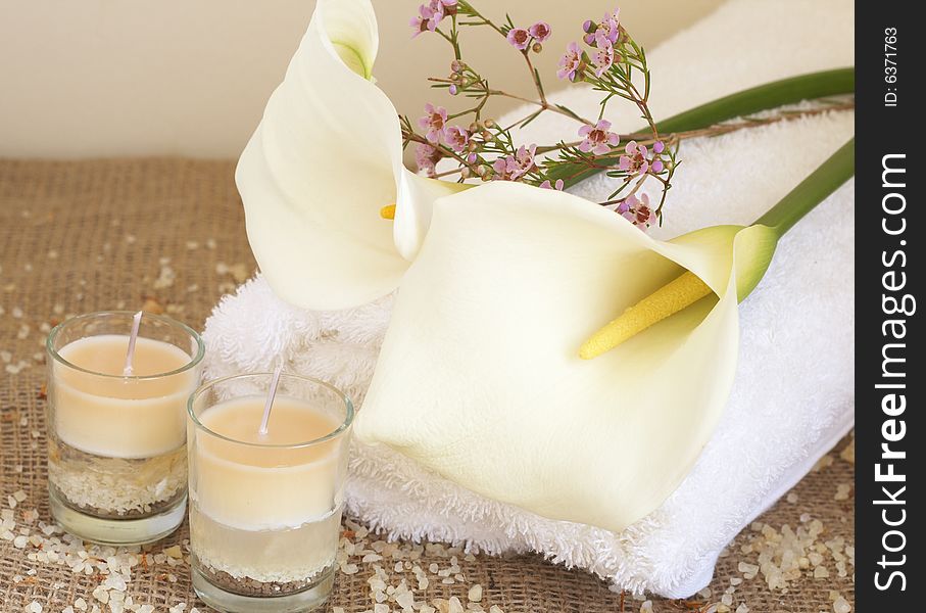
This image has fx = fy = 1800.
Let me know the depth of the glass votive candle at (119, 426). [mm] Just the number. 562
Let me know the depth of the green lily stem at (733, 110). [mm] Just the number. 677
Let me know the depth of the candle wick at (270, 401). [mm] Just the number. 550
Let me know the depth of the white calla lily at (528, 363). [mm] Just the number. 498
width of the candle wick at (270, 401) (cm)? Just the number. 0.2
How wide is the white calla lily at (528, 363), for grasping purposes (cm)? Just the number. 9.9
